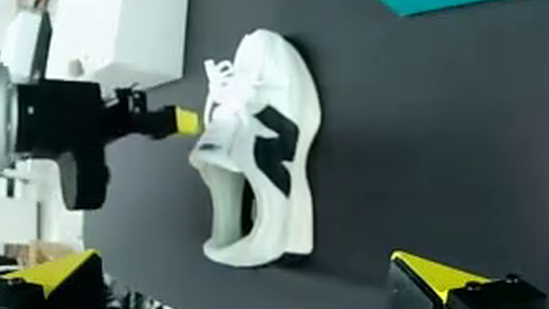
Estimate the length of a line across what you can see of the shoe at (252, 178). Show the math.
True span ~ 28.6 cm
Edges: (247, 267), (261, 30)
Span in pixels = sqrt((261 - 247)**2 + (267 - 30)**2) = 237 px
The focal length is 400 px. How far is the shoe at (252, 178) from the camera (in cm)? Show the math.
Distance from the camera = focal length * true span / span in pixels = 400 * 28.6 / 237 = 48.3 cm
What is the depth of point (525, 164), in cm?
29.9
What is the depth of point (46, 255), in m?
2.652
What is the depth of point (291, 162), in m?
0.457
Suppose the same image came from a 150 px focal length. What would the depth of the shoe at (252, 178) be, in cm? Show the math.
Distance from the camera = focal length * true span / span in pixels = 150 * 28.6 / 237 = 18.1 cm
